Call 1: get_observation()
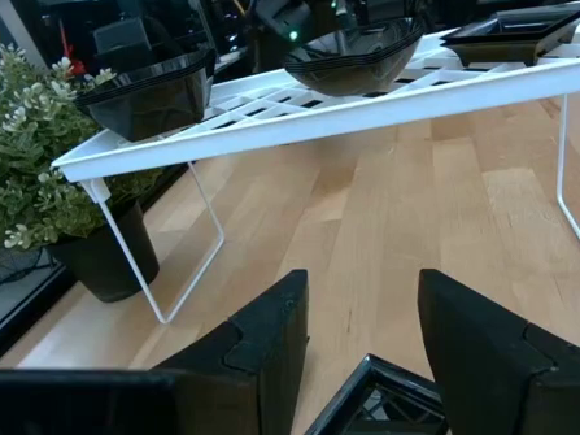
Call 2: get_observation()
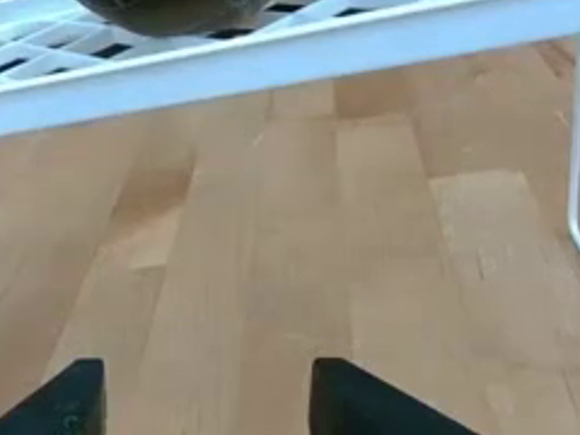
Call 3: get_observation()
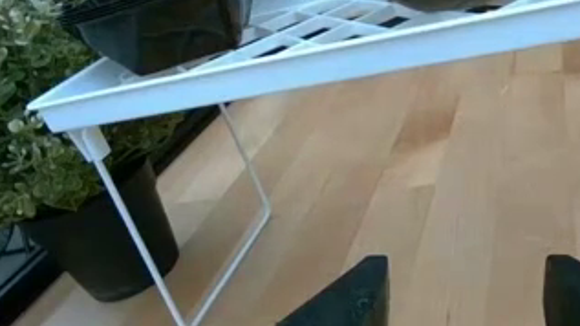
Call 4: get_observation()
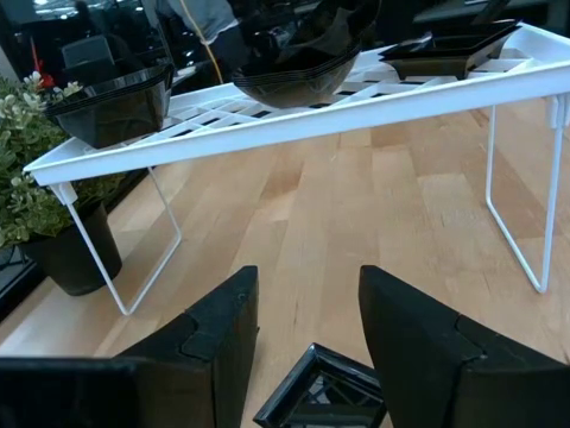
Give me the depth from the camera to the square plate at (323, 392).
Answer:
Roughly 23.2 centimeters
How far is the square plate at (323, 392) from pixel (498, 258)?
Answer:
Roughly 17.7 centimeters
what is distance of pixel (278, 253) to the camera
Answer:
Roughly 38.0 centimeters
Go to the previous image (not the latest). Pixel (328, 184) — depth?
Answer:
Roughly 47.2 centimeters
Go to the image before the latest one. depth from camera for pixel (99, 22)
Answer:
Roughly 29.4 centimeters
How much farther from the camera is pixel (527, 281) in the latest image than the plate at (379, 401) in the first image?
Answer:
4.6 centimeters
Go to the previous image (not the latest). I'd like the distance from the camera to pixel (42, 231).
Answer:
Roughly 37.5 centimeters
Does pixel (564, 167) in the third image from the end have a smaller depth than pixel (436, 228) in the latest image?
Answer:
No
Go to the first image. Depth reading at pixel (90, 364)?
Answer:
Roughly 34.5 centimeters
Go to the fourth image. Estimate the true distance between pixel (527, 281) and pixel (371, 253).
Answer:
Roughly 11.9 centimeters
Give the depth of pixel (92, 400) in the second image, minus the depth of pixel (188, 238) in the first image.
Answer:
-39.6 centimeters
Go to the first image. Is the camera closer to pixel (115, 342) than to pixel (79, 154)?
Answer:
No
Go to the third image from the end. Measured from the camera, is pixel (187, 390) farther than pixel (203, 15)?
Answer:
Yes
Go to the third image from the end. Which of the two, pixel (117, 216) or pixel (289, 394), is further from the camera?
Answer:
Pixel (117, 216)
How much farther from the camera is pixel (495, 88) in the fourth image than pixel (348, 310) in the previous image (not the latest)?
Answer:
12.0 centimeters
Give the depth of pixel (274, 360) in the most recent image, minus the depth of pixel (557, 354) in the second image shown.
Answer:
-5.4 centimeters
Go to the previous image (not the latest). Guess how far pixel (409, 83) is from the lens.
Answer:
Roughly 60.7 centimeters
